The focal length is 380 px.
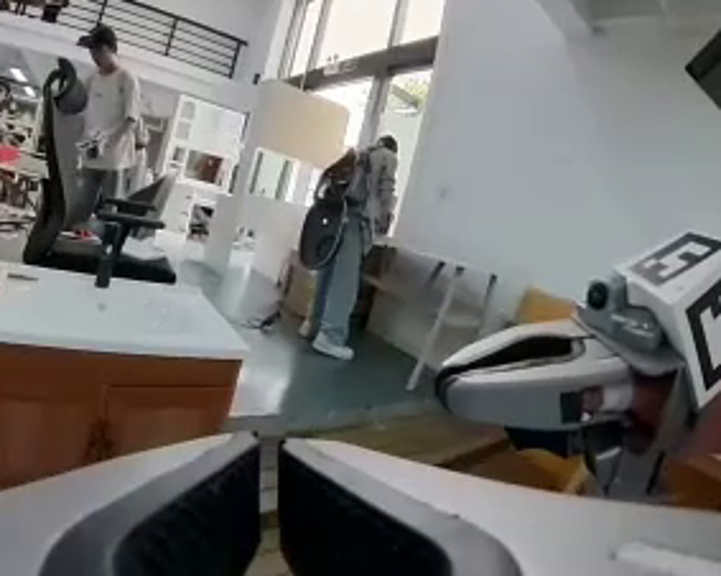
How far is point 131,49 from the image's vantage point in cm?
469.8

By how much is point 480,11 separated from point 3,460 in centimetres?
388.5

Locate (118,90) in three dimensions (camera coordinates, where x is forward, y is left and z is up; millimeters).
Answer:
(1886, 1465, 1245)

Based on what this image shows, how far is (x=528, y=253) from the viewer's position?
251.7 centimetres

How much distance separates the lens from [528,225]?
253.1cm

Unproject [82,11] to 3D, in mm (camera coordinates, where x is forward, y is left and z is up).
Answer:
(4148, 4221, 4475)

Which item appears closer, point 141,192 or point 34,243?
point 34,243

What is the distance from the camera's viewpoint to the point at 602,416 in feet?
0.68

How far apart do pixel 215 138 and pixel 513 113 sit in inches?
156.65

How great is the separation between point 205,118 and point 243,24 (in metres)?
2.70

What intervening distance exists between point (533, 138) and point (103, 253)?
2.67 m

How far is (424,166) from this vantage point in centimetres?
319.5

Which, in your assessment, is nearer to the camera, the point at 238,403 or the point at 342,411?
the point at 238,403

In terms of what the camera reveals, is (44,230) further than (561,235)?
No

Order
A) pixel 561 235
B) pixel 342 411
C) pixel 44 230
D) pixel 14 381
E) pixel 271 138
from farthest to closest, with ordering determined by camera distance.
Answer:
pixel 271 138 → pixel 561 235 → pixel 342 411 → pixel 44 230 → pixel 14 381

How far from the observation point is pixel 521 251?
8.371 ft

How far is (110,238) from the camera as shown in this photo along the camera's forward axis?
0.85 metres

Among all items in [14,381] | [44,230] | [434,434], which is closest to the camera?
[14,381]

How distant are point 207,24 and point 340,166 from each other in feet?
18.19

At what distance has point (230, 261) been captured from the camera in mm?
4112

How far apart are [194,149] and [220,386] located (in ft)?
16.00

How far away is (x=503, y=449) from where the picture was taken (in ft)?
7.22

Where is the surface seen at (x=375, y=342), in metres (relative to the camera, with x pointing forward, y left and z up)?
(2.989, -0.122, -0.420)
